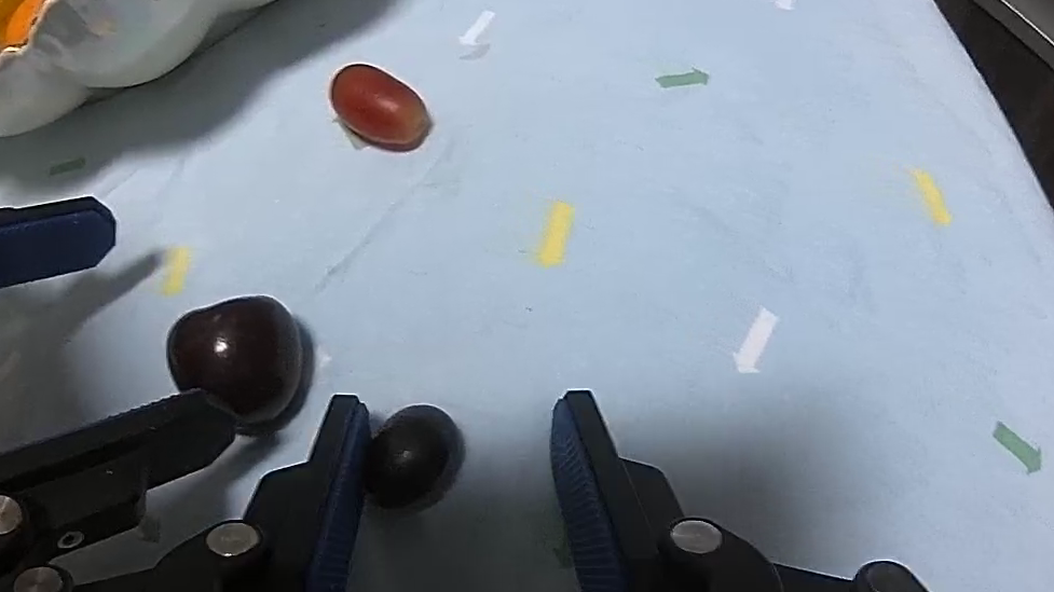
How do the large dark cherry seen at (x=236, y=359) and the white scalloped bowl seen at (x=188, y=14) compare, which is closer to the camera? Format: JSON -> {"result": "large dark cherry"}
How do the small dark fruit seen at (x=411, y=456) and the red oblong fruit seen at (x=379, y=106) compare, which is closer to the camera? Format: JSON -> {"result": "small dark fruit"}
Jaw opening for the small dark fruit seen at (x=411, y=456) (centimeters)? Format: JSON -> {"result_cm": 1.5}
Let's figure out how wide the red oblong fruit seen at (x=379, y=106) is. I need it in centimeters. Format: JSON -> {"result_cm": 1.8}
